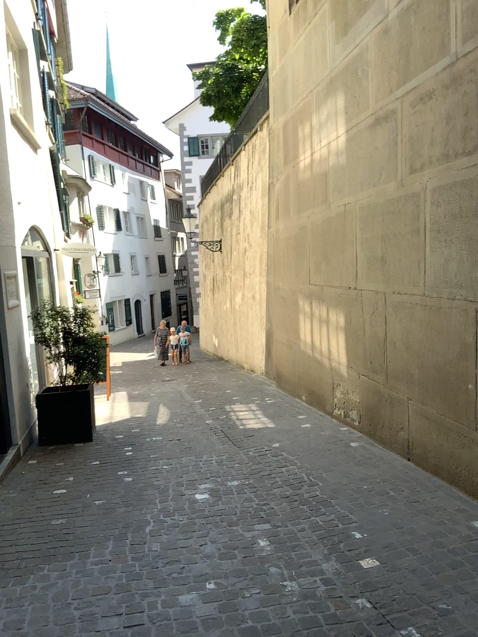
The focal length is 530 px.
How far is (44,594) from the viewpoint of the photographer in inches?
112

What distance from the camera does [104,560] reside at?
3.19 metres

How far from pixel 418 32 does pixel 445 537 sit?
3.66 m

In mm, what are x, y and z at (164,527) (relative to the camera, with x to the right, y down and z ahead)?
(-515, 1436, 3617)

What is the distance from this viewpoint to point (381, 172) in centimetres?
484

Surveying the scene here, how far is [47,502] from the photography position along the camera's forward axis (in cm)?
423

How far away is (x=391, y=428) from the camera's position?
194 inches

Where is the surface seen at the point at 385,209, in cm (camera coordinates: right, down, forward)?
(131, -97, 477)

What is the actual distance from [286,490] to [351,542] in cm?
100

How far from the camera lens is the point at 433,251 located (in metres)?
4.02

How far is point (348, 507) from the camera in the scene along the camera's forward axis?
12.4ft

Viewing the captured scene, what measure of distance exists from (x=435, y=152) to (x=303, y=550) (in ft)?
9.58

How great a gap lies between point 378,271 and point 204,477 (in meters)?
2.46

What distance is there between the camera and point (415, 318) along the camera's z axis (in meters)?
4.35

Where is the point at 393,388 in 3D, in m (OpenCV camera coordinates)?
(1.39, 0.65, 4.83)

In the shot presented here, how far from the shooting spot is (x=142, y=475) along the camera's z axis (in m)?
4.76

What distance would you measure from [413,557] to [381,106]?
372 cm
